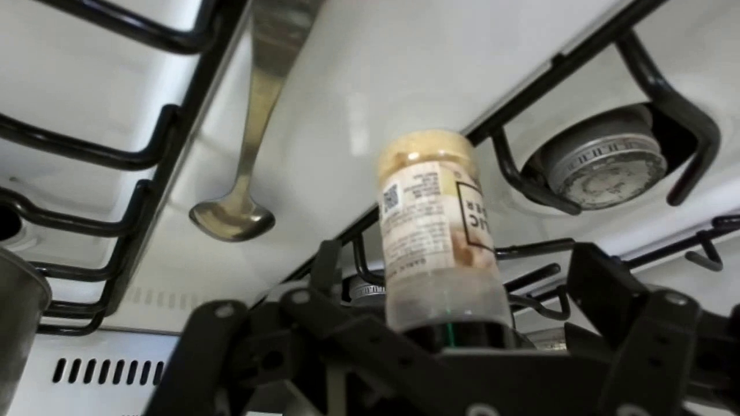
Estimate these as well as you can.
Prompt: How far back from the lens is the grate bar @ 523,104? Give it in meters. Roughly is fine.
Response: 0.17 m

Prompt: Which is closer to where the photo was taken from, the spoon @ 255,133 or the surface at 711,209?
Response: the spoon @ 255,133

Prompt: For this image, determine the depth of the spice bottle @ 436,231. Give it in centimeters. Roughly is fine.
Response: 16 cm

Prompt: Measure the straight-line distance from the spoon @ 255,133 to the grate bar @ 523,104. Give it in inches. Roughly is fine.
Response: 4 in

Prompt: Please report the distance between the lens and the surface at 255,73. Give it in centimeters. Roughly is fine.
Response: 14 cm

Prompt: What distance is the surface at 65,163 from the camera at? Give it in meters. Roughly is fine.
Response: 0.20 m

